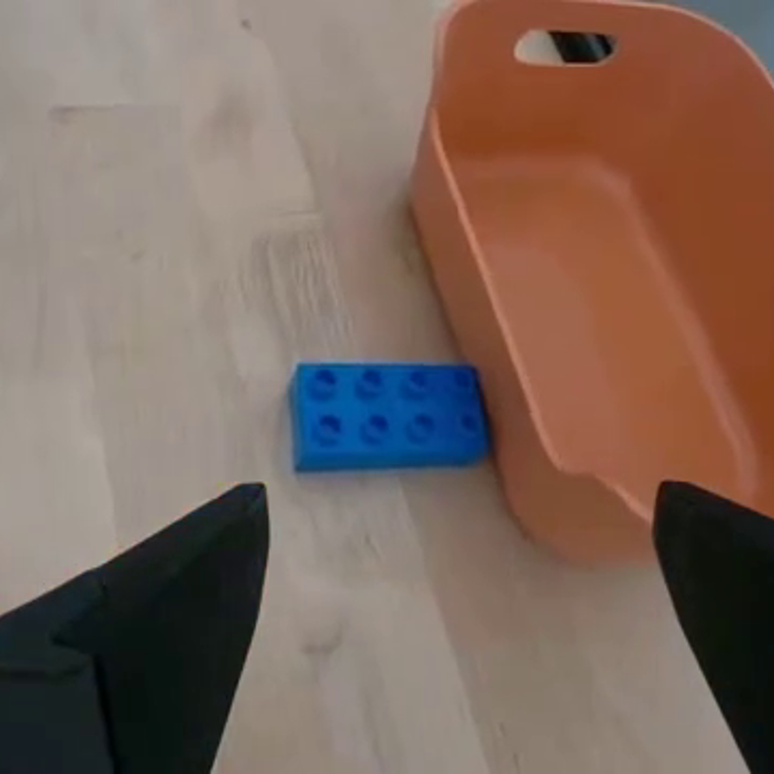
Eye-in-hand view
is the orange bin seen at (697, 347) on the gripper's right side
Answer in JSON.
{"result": true}
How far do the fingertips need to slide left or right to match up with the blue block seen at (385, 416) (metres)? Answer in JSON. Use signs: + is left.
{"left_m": 0.013}
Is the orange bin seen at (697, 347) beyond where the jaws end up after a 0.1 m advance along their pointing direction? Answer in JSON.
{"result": true}
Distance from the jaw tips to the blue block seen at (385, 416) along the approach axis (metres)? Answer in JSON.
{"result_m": 0.112}
